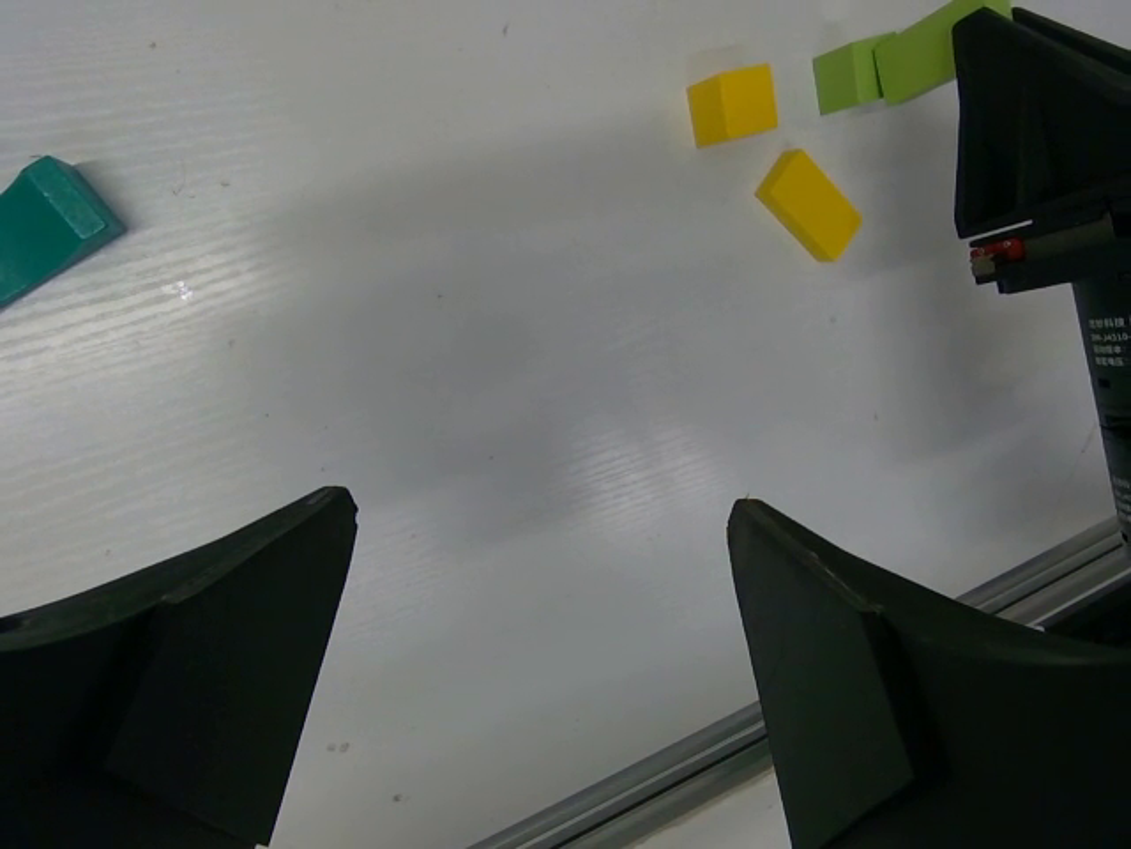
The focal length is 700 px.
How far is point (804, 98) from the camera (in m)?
0.32
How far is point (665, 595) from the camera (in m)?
0.35
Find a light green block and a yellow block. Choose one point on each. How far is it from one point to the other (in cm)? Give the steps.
Light green block: pixel (912, 61), depth ≈ 27.7 cm
Yellow block: pixel (799, 193), depth ≈ 31.4 cm
Gap in the image plane ≈ 5.3 cm
Depth gap = 31.4 - 27.7 = 3.7 cm
Distance = √(gap in the image plane² + depth gap²) = √(5.3² + 3.7²) = 6.5 cm
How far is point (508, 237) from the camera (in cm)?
28.1
